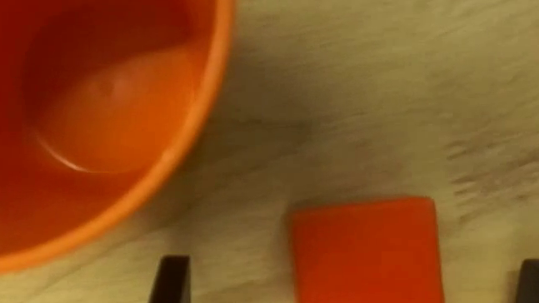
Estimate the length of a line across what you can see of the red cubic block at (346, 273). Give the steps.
True size ≈ 3.4 cm
Edge pixels: (293, 279), (441, 265)
Size in the image = √((441 - 293)² + (279 - 265)²) = 149 px
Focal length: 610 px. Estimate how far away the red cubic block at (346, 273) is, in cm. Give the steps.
Depth = focal length × true size / size in the image = 610 × 3.4 / 149 = 13.9 cm
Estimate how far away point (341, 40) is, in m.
0.163
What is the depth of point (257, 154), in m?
0.166
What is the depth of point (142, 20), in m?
0.162
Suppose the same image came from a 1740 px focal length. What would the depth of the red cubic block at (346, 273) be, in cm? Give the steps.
Depth = focal length × true size / size in the image = 1740 × 3.4 / 149 = 39.7 cm
